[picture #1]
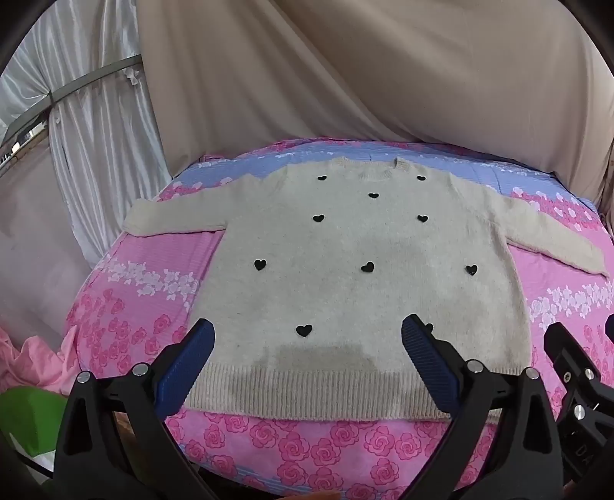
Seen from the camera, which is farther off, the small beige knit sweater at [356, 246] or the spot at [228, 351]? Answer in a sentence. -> The small beige knit sweater at [356, 246] is more distant.
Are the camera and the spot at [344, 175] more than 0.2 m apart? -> Yes
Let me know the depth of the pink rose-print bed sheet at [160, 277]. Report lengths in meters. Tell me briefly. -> Roughly 0.387 m from the viewpoint.
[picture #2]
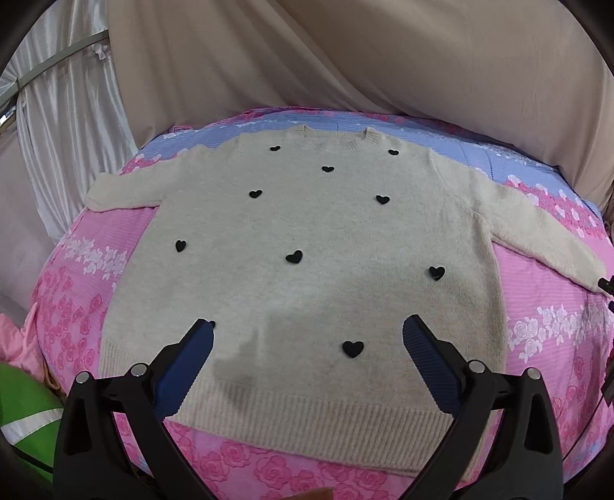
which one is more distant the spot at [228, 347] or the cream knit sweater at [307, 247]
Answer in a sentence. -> I'd go with the cream knit sweater at [307, 247].
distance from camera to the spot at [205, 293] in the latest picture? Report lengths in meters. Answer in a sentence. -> The spot at [205, 293] in the latest picture sits about 0.252 m away.
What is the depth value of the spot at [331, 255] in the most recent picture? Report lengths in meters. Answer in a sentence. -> I'd say 0.270 m.
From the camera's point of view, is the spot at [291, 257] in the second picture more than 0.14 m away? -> Yes
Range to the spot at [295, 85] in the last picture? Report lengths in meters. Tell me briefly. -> Close to 0.518 m.
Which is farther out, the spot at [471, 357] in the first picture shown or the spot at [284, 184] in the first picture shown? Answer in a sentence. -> The farther one is the spot at [284, 184] in the first picture shown.
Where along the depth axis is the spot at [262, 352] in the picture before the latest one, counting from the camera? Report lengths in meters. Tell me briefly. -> About 0.267 m from the camera.
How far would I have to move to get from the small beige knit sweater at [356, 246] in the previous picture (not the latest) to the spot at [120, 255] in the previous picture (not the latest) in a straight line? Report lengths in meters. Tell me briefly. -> roughly 0.551 m
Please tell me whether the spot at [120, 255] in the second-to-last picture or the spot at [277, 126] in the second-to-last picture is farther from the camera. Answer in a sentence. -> The spot at [277, 126] in the second-to-last picture lies farther out.
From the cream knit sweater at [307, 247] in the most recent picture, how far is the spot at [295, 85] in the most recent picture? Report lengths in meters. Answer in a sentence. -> I get 0.497 m.
